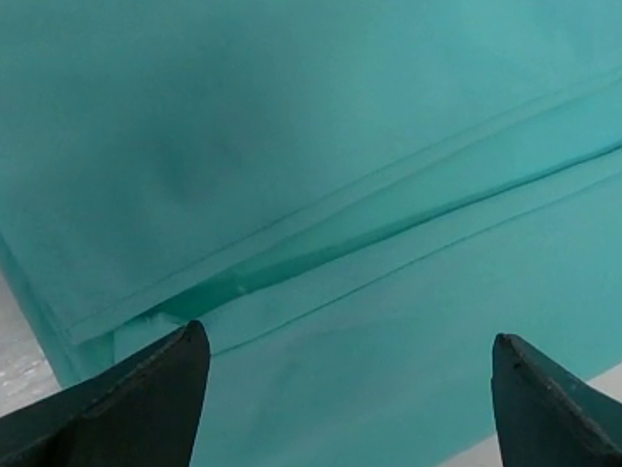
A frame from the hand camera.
> how much behind the point at <278, 101> is the point at <392, 464>
About 0.048 metres
> is the point at <435, 346> closer than 0.52 metres to the camera
Yes
> Compute the depth difference, the point at <486, 309> minus the point at <270, 302>.
About 0.041 metres
> Please give distance of the point at <278, 101> from the point at <418, 331>.
About 0.110 metres
> What's the camera depth reading for the point at <411, 408>?
About 0.278 metres
> Could you estimate how far the point at <418, 331> is from the camera?
About 0.273 metres
